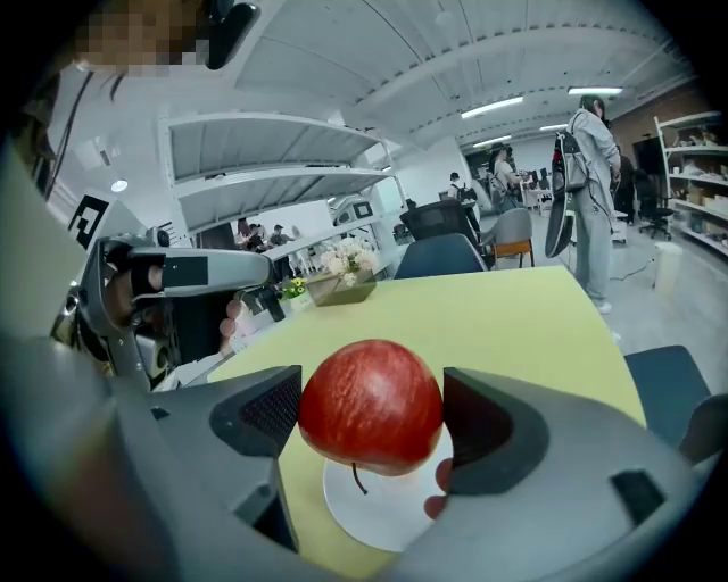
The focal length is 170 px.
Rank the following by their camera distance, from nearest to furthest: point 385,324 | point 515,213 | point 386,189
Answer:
point 385,324, point 515,213, point 386,189

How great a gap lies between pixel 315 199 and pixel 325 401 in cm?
193.8

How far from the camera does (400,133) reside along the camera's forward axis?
3.17 m

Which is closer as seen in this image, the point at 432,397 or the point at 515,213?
the point at 432,397

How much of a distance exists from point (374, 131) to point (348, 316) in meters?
2.10

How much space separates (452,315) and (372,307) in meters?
0.21

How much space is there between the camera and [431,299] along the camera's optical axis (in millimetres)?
387

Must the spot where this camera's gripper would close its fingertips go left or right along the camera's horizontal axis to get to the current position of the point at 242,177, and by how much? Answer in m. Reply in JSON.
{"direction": "left", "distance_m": 0.614}

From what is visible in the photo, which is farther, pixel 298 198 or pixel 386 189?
pixel 386 189

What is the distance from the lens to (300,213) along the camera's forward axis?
198.79 inches

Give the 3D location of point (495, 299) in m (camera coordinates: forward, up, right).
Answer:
(0.296, -0.028, 0.253)

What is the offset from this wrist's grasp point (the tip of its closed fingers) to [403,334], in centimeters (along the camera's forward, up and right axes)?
(20.2, -3.9, 7.2)

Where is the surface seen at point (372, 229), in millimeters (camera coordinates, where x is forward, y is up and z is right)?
(2290, 778, 56)

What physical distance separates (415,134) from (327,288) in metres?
5.03

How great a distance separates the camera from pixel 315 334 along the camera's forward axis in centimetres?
41.9

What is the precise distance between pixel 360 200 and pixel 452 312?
1473 millimetres

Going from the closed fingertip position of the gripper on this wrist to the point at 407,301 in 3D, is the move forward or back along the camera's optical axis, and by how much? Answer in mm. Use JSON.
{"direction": "forward", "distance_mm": 313}

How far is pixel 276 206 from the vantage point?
4.389ft

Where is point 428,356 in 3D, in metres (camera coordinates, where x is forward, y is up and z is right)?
(0.242, -0.108, 0.091)

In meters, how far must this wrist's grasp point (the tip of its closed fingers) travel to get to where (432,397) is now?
0.05

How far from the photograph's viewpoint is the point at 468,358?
20.8 centimetres

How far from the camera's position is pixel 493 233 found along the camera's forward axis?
1145mm

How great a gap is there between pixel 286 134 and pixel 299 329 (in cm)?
141.0

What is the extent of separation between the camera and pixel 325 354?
1.083 feet

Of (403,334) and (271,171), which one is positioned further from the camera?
(271,171)

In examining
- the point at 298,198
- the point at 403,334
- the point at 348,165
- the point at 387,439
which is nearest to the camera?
the point at 387,439

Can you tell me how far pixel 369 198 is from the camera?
2103 mm
